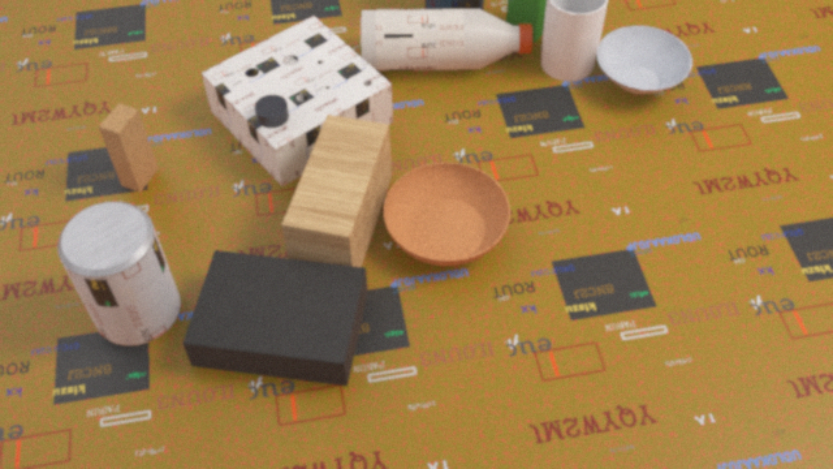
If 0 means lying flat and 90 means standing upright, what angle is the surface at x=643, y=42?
50°
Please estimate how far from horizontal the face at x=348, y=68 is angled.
0°
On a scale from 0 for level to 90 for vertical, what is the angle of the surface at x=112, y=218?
0°
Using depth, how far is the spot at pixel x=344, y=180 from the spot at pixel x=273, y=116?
0.11 m
